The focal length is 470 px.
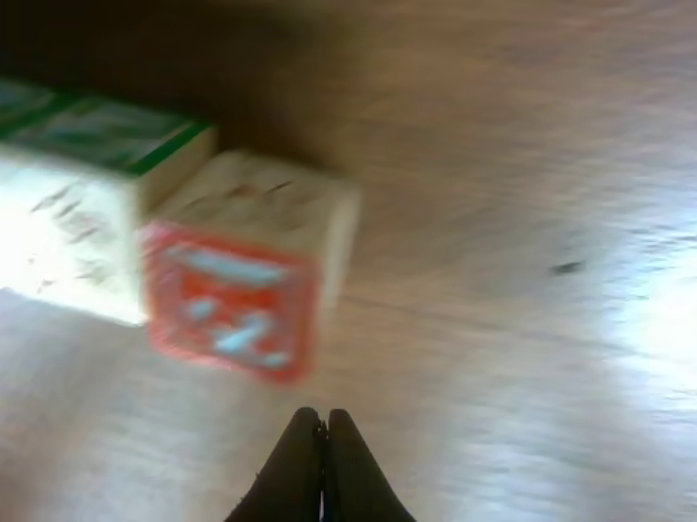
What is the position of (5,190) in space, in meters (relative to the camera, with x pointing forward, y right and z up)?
(0.076, -0.058, 0.012)

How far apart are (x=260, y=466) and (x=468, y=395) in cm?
8.0

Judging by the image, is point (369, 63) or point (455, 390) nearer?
point (369, 63)

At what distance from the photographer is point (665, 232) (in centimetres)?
9.1

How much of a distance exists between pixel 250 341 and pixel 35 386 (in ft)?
0.410

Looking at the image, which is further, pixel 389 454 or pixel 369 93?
pixel 389 454

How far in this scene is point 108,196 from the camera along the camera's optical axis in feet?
0.237

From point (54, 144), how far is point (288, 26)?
0.149 feet

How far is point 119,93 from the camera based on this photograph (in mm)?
94

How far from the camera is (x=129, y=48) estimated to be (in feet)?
0.291

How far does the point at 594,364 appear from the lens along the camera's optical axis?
4.33 inches

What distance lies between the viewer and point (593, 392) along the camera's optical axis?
0.376 ft

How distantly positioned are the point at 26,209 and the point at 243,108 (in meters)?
0.043

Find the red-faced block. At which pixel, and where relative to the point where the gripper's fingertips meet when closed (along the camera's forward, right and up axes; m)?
(234, 302), offset (-0.016, -0.013, 0.028)

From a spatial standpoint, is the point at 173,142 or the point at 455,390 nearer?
the point at 173,142

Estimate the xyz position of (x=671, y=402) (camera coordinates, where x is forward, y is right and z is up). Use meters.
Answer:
(0.112, 0.074, -0.032)

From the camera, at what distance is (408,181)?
0.094m

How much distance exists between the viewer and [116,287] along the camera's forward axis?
0.081 metres
